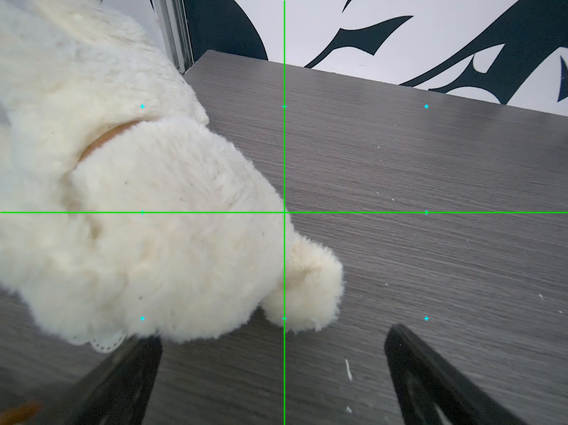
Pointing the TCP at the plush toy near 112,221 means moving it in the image up.
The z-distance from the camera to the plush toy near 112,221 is 8.2 cm.
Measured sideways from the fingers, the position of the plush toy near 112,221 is 5.3 cm to the left.
